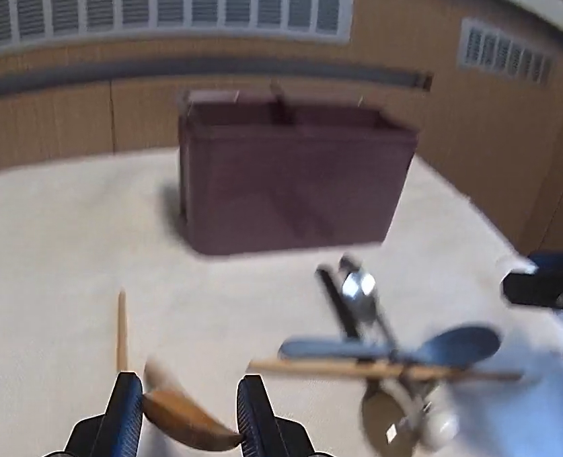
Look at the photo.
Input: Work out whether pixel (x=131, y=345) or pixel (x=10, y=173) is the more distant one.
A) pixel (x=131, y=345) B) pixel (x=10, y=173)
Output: B
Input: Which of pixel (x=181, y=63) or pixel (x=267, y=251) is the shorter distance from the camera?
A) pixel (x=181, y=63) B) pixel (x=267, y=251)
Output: B
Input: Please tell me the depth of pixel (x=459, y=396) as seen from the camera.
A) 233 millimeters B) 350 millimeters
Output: A
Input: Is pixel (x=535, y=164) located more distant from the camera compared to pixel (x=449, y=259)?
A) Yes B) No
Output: A
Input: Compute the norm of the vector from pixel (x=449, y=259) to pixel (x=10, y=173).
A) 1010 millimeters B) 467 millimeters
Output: B
